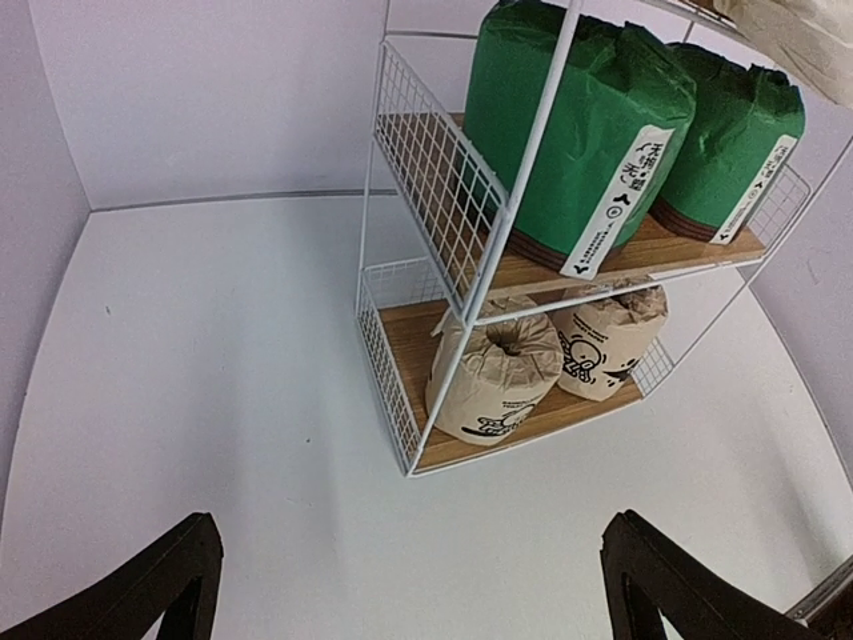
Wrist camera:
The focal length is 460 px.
From the tips of the fingers, how far is it to the green rolls seen at [573, 134]?
Options: 57 mm | 170 mm | 98 mm | 294 mm
170 mm

From the tips of the fingers, how far is it to the beige rolls seen at [500, 380]?
Options: 256 mm | 140 mm
256 mm

